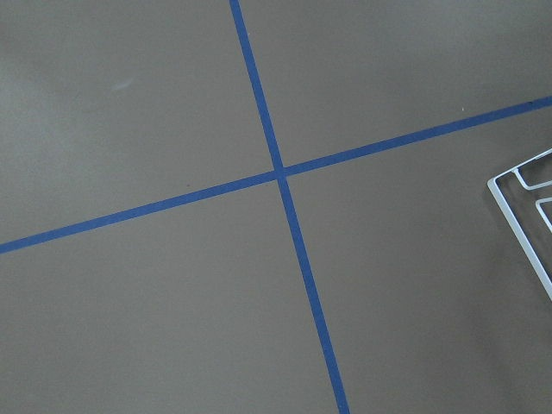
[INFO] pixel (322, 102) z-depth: 42.9 centimeters
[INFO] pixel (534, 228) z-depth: 39.9 centimeters
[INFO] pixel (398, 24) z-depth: 43.4 centimeters
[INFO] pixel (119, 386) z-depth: 40.6 centimeters
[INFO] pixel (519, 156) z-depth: 40.9 centimeters
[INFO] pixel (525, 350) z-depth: 38.6 centimeters
